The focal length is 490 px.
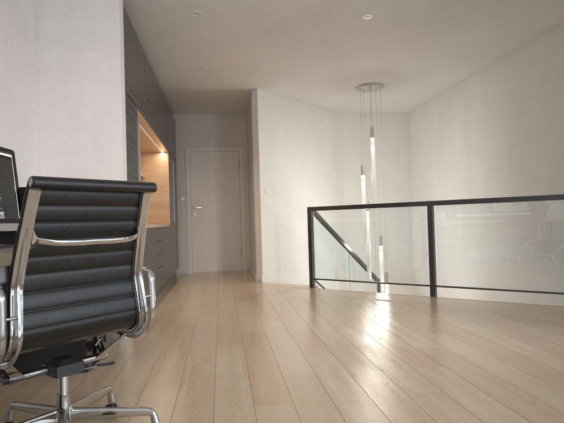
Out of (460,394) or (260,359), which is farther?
(260,359)

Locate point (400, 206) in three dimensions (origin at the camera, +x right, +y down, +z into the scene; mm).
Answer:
(1291, -51, 5314)

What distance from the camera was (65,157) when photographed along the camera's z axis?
3.63 m

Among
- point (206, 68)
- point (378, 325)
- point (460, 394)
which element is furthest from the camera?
point (206, 68)

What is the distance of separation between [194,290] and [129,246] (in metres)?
4.39

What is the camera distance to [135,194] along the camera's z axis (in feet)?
5.92

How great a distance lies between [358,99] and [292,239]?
243 centimetres

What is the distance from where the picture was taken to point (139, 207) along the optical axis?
6.00 feet

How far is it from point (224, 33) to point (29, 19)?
6.07ft

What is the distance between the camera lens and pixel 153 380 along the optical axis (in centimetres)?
262

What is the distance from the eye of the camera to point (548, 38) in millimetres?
4993

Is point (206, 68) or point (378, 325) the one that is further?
point (206, 68)

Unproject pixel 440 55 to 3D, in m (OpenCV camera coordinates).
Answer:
(1.84, -1.81, 5.67)

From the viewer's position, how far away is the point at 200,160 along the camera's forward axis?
8285mm

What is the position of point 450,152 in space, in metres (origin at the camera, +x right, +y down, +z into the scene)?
(2.48, -0.87, 7.19)

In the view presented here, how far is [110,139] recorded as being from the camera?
3.67m

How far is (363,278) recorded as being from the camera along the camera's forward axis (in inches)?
221

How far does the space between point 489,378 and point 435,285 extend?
266 cm

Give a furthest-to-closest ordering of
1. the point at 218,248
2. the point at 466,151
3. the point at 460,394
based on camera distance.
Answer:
the point at 218,248, the point at 466,151, the point at 460,394

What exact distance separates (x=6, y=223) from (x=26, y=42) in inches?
60.3

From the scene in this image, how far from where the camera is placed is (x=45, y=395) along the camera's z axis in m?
2.44

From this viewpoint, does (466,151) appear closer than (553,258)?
No

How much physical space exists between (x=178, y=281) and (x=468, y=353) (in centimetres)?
501
